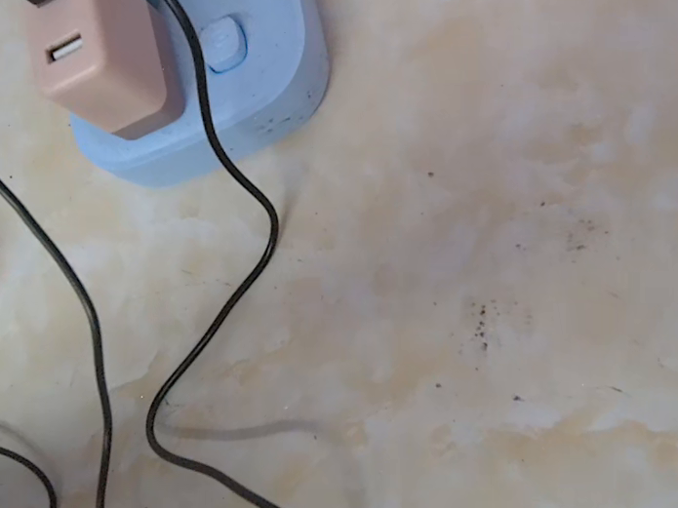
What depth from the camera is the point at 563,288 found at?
0.697 ft

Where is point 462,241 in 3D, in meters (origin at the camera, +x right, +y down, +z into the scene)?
(0.041, -0.004, 0.224)

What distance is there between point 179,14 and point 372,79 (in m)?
0.073

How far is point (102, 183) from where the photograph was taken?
0.894 ft

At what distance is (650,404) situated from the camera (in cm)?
20.1

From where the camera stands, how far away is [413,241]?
0.229 meters

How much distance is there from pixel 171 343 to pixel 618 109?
176 millimetres

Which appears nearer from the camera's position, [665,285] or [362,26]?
[665,285]

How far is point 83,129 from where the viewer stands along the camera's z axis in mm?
242

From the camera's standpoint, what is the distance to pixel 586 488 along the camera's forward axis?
20.3 centimetres

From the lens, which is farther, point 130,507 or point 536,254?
point 130,507

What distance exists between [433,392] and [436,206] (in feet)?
0.193

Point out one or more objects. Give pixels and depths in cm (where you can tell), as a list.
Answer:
- blue socket block [262,13]: 22.5 cm
- pink adapter [99,55]: 18.7 cm
- cable [101,387]

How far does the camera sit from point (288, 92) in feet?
0.722

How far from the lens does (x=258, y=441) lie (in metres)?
0.236

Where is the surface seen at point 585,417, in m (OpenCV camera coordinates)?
(0.075, 0.046, 0.205)

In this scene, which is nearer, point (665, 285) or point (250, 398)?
point (665, 285)

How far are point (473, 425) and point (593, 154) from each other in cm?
9.0
